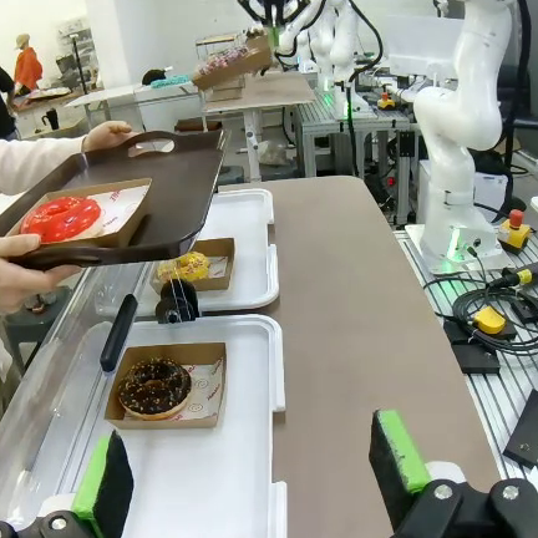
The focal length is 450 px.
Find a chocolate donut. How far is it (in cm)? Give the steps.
Pixel: (153, 385)
Endpoints: (118, 386), (191, 386)
Size in the image = 191 − 118 = 73 px
Physical size ≈ 9.6 cm
Depth = focal length × physical size ÷ size in the image = 450 × 9.6 ÷ 73 = 59.2 cm
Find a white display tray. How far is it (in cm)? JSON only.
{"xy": [196, 493], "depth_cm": 45.2}
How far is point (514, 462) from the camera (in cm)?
54.2
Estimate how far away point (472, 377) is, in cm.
69.2
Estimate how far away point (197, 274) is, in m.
0.759
